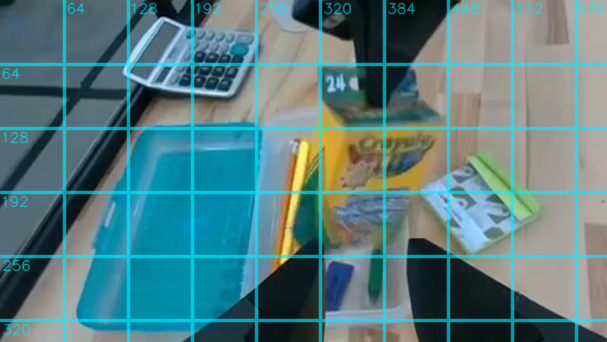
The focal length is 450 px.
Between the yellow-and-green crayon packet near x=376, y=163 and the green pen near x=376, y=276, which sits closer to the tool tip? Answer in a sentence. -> Pretty sure it's the yellow-and-green crayon packet.
